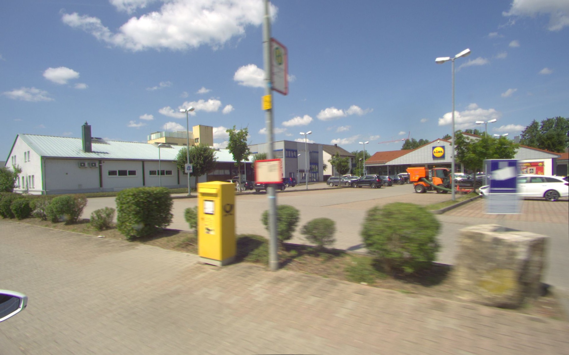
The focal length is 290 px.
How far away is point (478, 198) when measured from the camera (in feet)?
61.1

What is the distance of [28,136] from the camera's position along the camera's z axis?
35984 millimetres

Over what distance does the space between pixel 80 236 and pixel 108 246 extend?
6.54ft

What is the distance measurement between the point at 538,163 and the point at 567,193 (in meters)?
37.9

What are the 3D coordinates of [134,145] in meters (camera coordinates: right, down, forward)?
(-23.45, -5.71, 45.48)

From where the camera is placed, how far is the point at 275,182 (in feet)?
14.2

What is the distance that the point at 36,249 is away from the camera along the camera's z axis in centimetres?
662

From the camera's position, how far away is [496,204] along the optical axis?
10.8ft

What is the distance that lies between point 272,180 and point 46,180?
35.9 meters

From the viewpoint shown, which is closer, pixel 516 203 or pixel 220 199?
pixel 516 203

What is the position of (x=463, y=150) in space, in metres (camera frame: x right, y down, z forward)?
(12.19, -2.15, 19.89)

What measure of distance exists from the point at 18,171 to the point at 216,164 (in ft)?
74.3

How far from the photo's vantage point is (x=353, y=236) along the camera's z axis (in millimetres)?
7223

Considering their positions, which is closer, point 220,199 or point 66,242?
point 220,199

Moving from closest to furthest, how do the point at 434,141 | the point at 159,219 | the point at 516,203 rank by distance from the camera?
the point at 516,203
the point at 159,219
the point at 434,141

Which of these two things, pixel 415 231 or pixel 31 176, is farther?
pixel 31 176

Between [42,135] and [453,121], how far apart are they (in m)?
46.5

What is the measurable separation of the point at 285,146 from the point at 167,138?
28503mm

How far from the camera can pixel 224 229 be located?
465 cm

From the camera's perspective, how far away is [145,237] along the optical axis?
685 centimetres

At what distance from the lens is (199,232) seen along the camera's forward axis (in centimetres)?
549

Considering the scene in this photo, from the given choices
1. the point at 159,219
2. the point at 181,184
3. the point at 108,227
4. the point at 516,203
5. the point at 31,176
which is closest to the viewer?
the point at 516,203

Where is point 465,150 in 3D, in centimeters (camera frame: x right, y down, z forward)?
(1233, -215, 1985)
